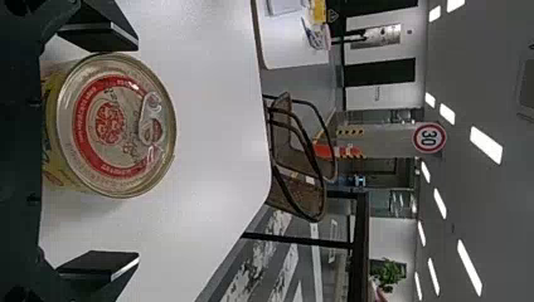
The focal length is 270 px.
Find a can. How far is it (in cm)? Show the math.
Pixel: (110, 125)
Endpoints: (110, 53), (110, 196)
Size in pixels = 196 − 53 = 143 px
Actual size ≈ 7.2 cm
Depth = focal length × actual size ÷ size in pixels = 270 × 7.2 ÷ 143 = 13.6 cm
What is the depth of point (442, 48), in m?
6.106
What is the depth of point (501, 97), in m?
3.646
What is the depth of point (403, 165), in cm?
845.7
